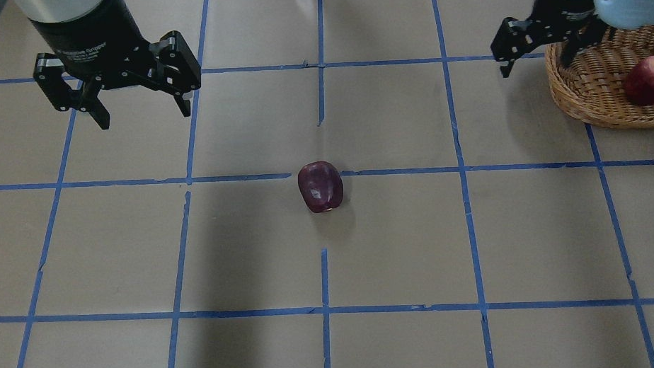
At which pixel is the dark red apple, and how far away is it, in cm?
(320, 183), 80.2 cm
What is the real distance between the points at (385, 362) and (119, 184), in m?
0.555
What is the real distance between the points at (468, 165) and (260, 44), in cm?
47.6
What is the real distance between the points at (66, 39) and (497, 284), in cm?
68.8
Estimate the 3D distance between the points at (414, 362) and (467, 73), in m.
0.544
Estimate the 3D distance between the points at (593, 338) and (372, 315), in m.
0.332
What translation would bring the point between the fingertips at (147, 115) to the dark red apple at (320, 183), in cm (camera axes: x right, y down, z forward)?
19.7, 7.7, 25.0
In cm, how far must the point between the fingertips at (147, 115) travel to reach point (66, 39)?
16.0
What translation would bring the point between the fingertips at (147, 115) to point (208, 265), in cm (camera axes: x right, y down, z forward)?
1.0, 21.5, 27.5
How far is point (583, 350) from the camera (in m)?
0.744
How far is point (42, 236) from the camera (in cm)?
86.6
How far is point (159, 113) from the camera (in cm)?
95.5
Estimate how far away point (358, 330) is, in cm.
77.0
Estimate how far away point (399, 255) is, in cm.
81.7
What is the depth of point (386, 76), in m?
0.959
